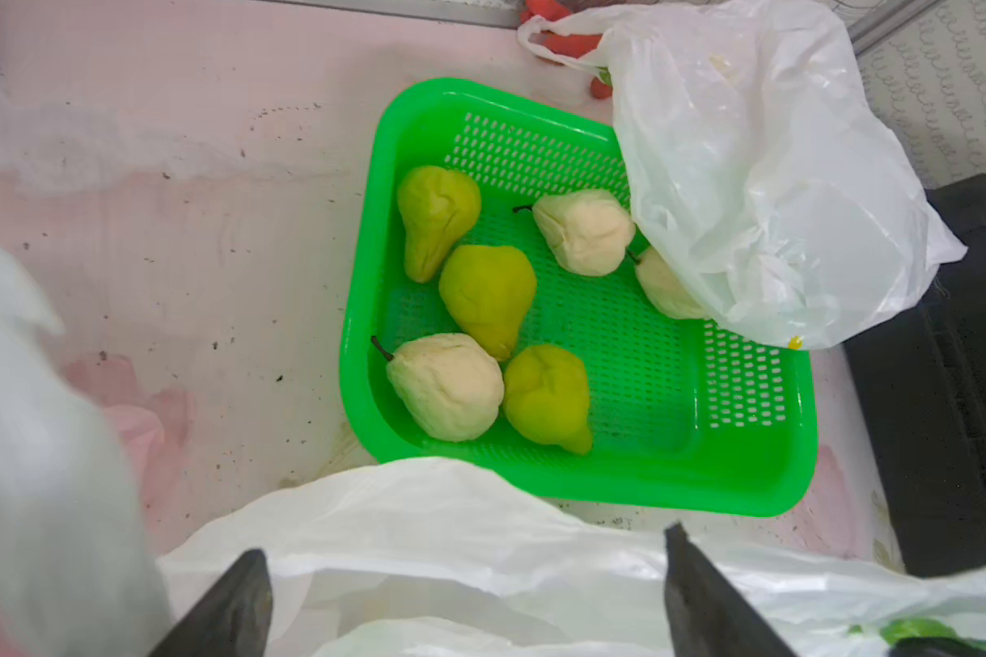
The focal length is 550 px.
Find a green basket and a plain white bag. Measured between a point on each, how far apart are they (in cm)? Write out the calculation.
Green basket: at (704, 402), depth: about 50.3 cm
Plain white bag: at (784, 213), depth: about 42.5 cm
Difference across the image: about 15.8 cm
Depth difference = 50.3 - 42.5 = 7.8 cm
Total distance = sqrt(difference across the image^2 + depth difference^2) = sqrt(15.8^2 + 7.8^2) = 17.6 cm
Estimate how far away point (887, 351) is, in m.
0.56
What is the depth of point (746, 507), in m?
0.39
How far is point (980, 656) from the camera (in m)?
0.16
